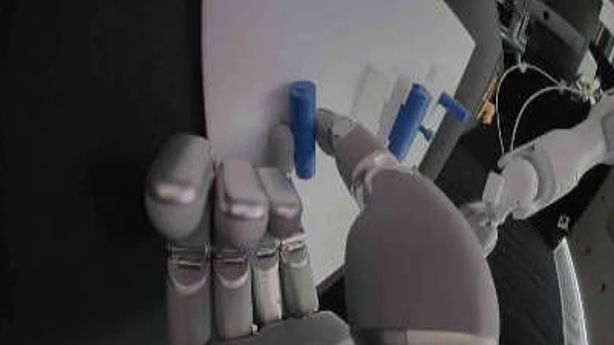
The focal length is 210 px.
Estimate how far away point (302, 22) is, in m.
0.088
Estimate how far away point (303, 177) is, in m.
0.145
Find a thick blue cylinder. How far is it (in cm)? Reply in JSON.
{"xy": [300, 92], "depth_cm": 10.1}
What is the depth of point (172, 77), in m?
0.067
